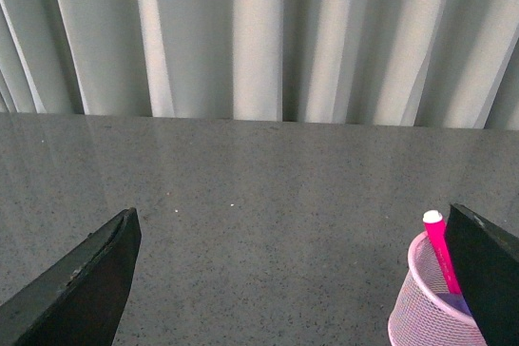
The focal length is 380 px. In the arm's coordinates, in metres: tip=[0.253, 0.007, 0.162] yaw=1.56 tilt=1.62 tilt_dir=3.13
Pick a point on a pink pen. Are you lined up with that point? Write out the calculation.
Pink pen: pixel (433, 219)
Going straight down, the gripper lands: below the picture
Offset right in the picture ≈ 0.127 m
Offset up in the picture ≈ 0.135 m
Picture right, in the arm's axes = (cos(yaw), sin(yaw)) = (cos(1.56), sin(1.56)) = (0.011, 1.000)
Picture up, in the arm's axes = (-sin(yaw), cos(yaw)) = (-1.000, 0.011)
Move = offset right × picture right + offset up × picture up = 0.127 × (0.011, 1.000) + 0.135 × (-1.000, 0.011) = (-0.134, 0.128) m
New position = tip + move = (0.253, 0.007) + (-0.134, 0.128) = (0.119, 0.135) m
Length of the move = √((-0.134)² + 0.128²) = 0.185 m
Lined up (within 0.02 m)? 0.185 ≥ 0.02, so no
